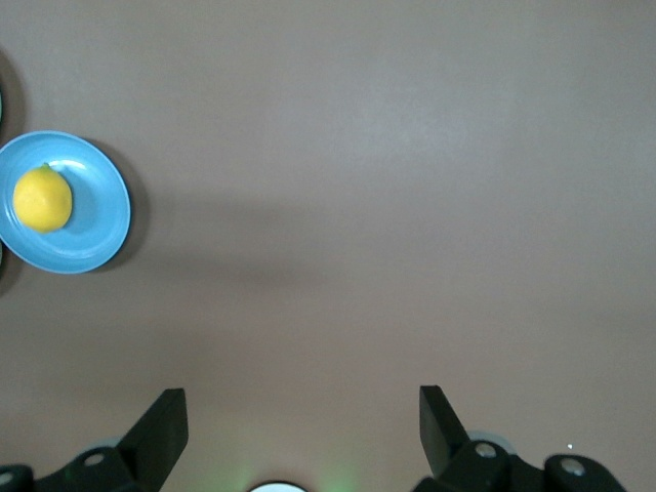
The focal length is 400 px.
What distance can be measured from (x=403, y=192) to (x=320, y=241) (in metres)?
0.14

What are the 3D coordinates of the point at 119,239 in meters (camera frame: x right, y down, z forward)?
(-0.302, -0.012, 0.564)

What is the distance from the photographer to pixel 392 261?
59.0 centimetres

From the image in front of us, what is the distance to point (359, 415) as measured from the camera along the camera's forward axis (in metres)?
0.65

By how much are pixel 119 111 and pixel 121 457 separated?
54.8 centimetres

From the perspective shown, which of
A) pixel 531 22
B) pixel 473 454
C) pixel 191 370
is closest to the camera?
pixel 473 454

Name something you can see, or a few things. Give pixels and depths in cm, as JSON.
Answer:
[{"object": "lemon", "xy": [42, 199], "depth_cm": 51.4}]

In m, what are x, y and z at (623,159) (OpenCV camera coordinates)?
(0.413, -0.124, 0.554)

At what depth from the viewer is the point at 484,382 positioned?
63.7cm

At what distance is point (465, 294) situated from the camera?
0.60 meters

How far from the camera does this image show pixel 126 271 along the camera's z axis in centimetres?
59.4

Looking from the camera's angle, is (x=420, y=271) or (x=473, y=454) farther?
(x=420, y=271)

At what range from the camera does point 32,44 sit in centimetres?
51.8

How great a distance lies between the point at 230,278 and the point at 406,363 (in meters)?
0.31

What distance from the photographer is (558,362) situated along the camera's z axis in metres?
0.63

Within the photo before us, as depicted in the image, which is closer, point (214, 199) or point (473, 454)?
point (473, 454)

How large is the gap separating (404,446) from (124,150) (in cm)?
63.6

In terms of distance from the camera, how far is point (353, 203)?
0.57 metres
